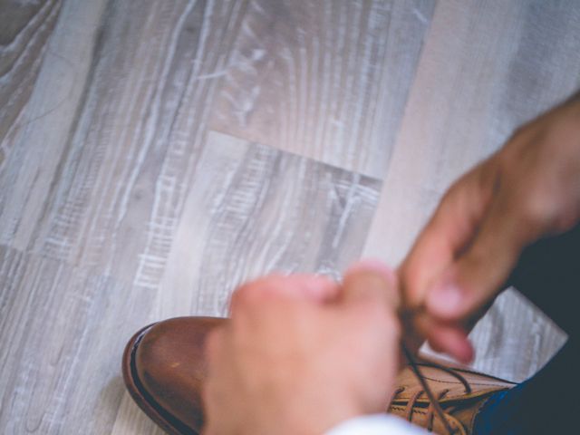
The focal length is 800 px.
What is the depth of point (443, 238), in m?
0.38
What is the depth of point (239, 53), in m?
0.62
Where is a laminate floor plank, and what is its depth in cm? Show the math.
Position in the image: (261, 222)
Edge pixels: (167, 262), (377, 180)
Apparent size = sqrt((377 - 167)^2 + (262 - 180)^2) = 225 px
Physical size ≈ 17.0 cm
Depth = focal length * physical size / apparent size = 800 * 17.0 / 225 = 60.4 cm
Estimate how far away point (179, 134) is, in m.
0.61
